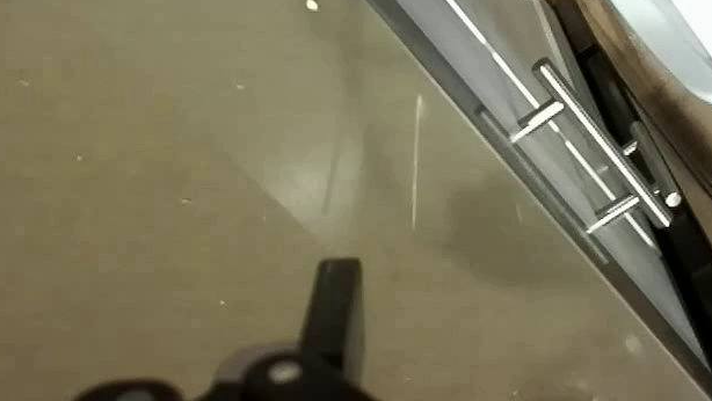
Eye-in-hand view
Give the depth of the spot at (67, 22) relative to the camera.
approximately 32.9 centimetres
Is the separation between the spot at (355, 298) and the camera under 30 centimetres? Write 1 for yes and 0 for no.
1
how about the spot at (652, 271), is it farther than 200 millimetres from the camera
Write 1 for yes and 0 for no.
1
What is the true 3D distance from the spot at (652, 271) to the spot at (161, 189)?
approximately 31.8 centimetres
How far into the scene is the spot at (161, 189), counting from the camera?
approximately 36.1 centimetres
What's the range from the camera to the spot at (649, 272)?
approximately 51.2 centimetres
